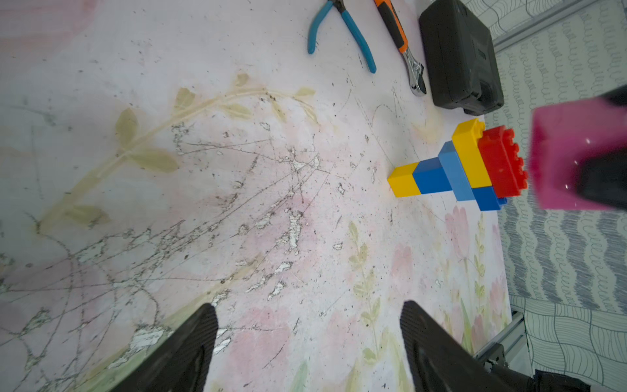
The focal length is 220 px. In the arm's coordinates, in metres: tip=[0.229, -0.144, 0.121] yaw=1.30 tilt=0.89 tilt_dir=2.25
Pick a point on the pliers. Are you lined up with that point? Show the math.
Pliers: at (373, 68)
Where the gripper would land, going straight down: (232, 281)
Gap right in the picture ≈ 0.179 m
Gap up in the picture ≈ 0.261 m
Picture right, in the arm's axes = (cos(yaw), sin(yaw)) = (cos(1.30), sin(1.30)) = (0.267, 0.964)
Picture up, in the arm's axes = (-sin(yaw), cos(yaw)) = (-0.964, 0.267)
Move = gap right × picture right + gap up × picture up = 0.179 × (0.267, 0.964) + 0.261 × (-0.964, 0.267) = (-0.204, 0.242) m
Target = tip + move = (0.229, -0.144) + (-0.204, 0.242) = (0.025, 0.098) m
Distance to move = √((-0.204)² + 0.242²) = 0.317 m
Lined up (within 0.02 m)? 0.317 ≥ 0.02, so no
